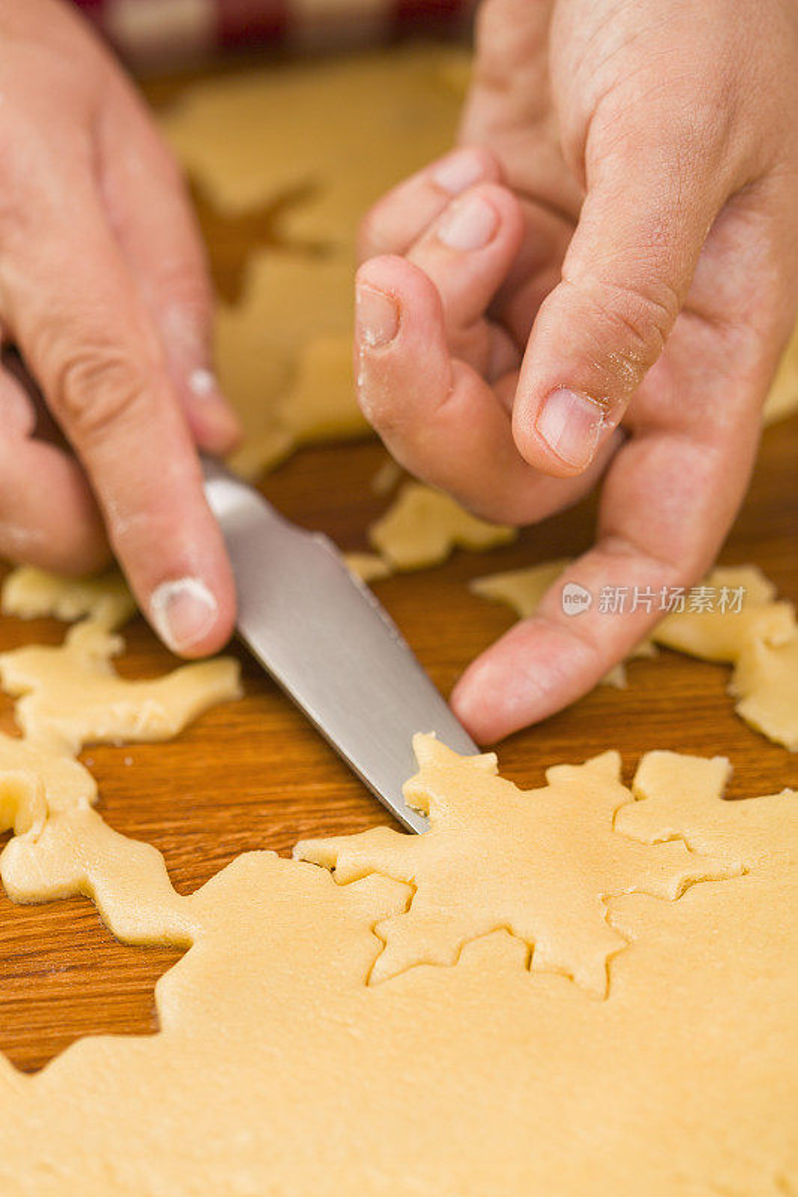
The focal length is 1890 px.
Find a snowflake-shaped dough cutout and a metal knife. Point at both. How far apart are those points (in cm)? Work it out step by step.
Snowflake-shaped dough cutout: pixel (514, 864), depth ≈ 30.0 cm
Metal knife: pixel (328, 642), depth ≈ 33.5 cm
Gap in the image plane ≈ 4.6 cm
Depth gap = 33.5 - 30.0 = 3.5 cm
Straight-line distance = √(gap in the image plane² + depth gap²) = √(4.6² + 3.5²) = 5.8 cm
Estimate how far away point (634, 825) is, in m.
0.310
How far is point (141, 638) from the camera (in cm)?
36.4
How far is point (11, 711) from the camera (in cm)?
34.3
